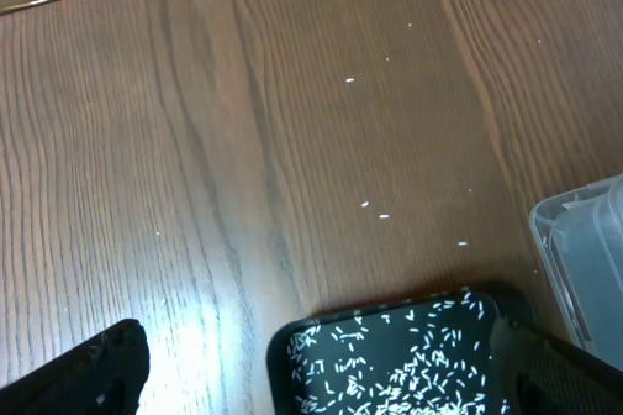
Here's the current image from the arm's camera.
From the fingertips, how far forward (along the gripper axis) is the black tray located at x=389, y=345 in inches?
6.2
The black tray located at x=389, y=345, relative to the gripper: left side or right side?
right
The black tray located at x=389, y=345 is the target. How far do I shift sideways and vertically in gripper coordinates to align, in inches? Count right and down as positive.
(2.3, 6.6)
